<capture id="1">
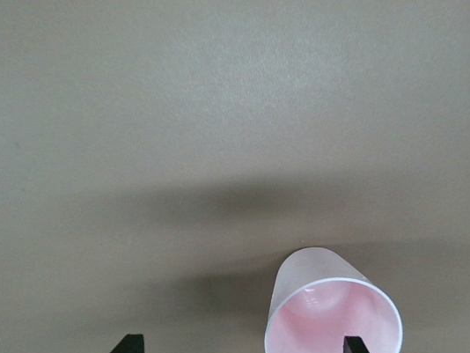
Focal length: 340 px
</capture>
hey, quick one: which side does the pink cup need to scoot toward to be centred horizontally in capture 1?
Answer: Left
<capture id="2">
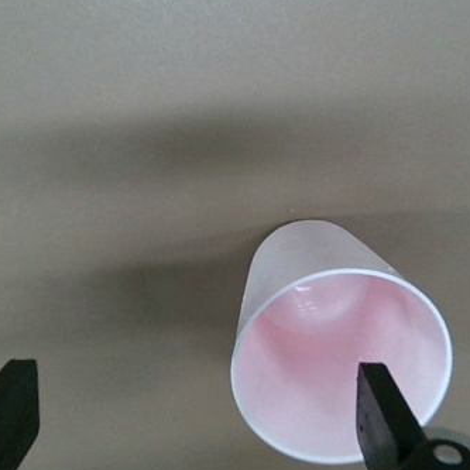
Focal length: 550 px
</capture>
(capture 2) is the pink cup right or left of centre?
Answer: Right
